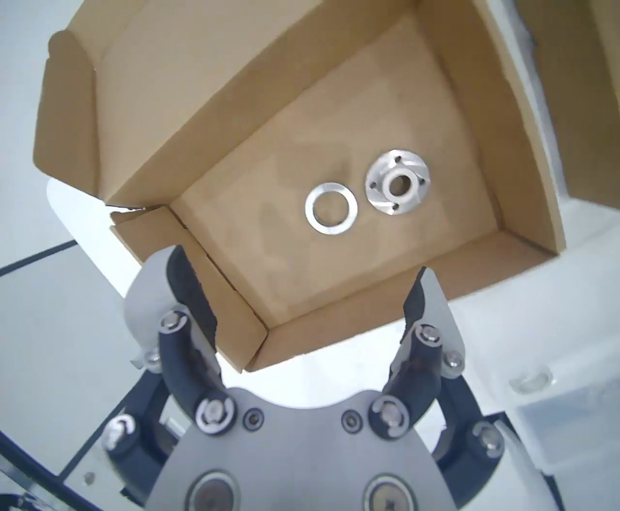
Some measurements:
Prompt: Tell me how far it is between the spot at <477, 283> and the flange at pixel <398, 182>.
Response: 10.7 cm.

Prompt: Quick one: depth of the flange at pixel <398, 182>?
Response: 20.5 cm.

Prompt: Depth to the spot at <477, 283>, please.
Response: 18.2 cm.

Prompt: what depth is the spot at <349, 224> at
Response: 22.2 cm.

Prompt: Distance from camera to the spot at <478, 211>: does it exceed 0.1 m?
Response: Yes.

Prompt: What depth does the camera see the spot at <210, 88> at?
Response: 15.7 cm.

